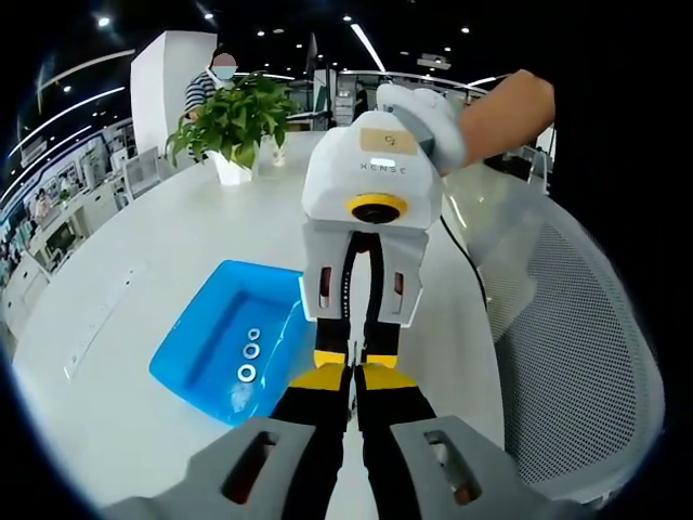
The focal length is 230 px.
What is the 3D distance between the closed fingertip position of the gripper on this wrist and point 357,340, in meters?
0.12

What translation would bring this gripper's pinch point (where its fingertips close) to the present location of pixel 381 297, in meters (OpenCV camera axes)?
(0.017, -0.035, 0.030)

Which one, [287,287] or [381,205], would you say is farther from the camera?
[287,287]

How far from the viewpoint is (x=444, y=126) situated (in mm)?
90

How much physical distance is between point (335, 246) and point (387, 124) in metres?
0.08

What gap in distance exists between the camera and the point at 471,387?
18.3 cm

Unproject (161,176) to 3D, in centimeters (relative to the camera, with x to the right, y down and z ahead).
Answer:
(-204.5, -91.7, 171.7)

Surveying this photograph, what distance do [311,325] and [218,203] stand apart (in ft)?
1.49

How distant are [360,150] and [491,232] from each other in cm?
35.5

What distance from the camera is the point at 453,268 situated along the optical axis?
328 millimetres

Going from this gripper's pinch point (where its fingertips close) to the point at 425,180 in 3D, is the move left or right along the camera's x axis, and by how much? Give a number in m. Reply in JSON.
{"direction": "right", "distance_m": 0.028}

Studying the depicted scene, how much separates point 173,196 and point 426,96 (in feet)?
2.70

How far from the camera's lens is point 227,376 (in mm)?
186

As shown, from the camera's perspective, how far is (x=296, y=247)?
0.36m

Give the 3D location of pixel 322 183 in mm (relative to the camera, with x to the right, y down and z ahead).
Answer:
(-12, -33, 94)

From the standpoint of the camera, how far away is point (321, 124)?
6.723 ft

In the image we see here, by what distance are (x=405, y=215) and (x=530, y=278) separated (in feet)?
0.84

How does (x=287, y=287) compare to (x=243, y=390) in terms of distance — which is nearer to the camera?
(x=243, y=390)

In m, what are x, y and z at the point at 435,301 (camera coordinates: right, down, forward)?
(0.110, 0.053, 0.277)

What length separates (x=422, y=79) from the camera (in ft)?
14.08

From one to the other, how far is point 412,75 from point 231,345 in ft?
21.56

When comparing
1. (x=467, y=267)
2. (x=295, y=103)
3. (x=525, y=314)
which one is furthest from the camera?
(x=295, y=103)

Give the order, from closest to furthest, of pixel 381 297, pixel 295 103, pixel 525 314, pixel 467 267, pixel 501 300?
pixel 381 297
pixel 525 314
pixel 501 300
pixel 467 267
pixel 295 103

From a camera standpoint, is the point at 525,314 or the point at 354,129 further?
the point at 525,314

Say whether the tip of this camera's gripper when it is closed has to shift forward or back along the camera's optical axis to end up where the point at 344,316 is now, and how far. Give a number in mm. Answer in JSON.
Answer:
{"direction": "forward", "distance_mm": 29}

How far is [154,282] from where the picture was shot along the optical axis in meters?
0.28

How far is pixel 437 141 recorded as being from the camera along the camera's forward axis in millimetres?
95
